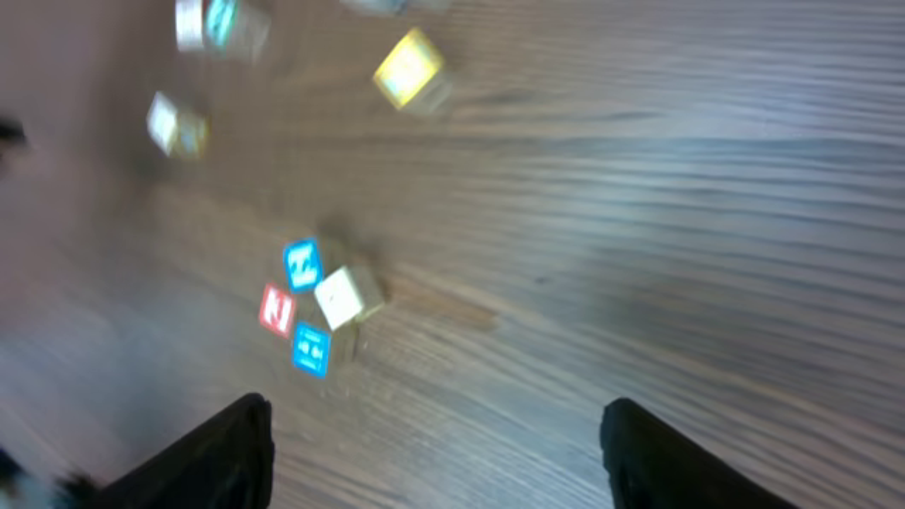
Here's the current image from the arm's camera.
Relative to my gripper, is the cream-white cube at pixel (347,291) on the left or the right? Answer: left
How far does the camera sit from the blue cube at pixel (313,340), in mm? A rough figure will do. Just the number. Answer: 311
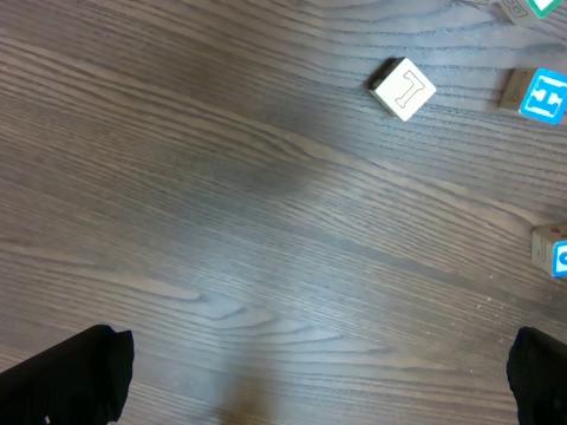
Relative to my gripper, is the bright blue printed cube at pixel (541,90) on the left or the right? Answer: right
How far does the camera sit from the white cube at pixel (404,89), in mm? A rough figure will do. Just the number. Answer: 253
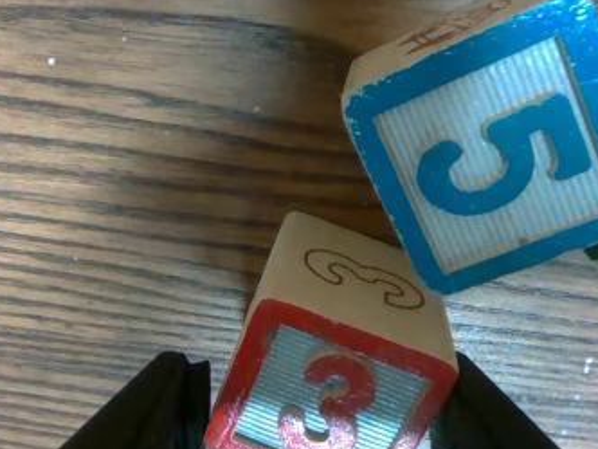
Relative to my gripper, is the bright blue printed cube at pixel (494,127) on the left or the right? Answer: right
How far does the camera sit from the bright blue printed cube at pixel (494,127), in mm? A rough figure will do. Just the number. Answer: 68
